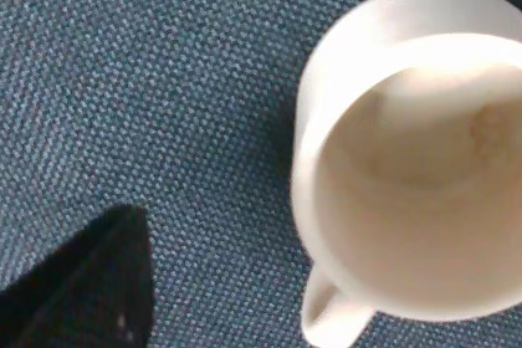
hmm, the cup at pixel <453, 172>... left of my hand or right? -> Right
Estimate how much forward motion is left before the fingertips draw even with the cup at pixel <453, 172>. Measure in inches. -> Approximately 1.5 inches
